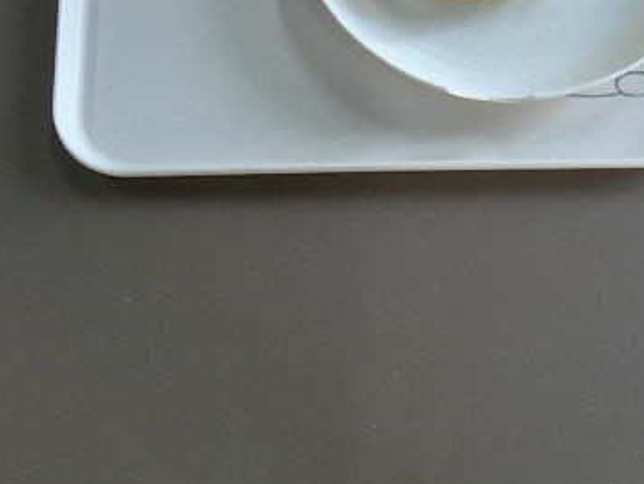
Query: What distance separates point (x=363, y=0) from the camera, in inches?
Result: 15.2 in
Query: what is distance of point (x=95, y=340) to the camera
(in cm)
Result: 37.6 cm
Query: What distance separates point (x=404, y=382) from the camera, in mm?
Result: 360 mm
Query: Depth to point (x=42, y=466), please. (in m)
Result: 0.367 m
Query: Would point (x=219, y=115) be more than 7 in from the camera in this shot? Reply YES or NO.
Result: YES
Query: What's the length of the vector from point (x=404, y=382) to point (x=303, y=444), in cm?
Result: 5.1 cm
